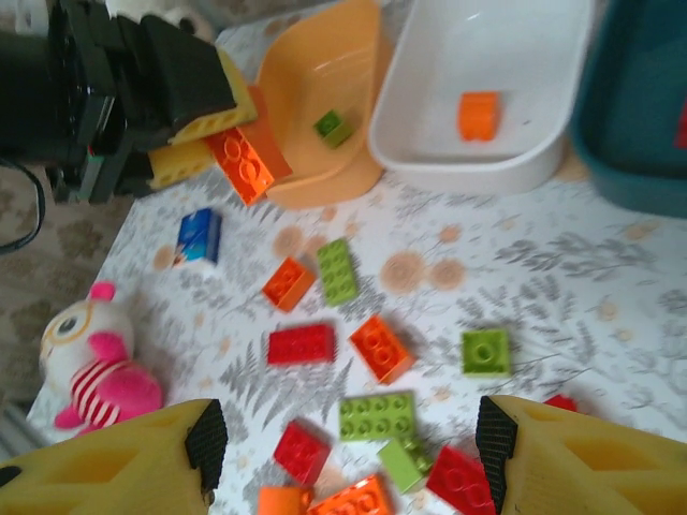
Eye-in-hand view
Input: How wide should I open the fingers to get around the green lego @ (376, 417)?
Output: Around 0.032 meters, I'd say.
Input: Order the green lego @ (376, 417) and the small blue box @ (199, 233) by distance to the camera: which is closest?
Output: That would be the green lego.
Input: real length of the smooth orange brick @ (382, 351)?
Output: 0.051 meters end to end.
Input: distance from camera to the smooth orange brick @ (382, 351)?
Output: Maybe 0.339 meters.
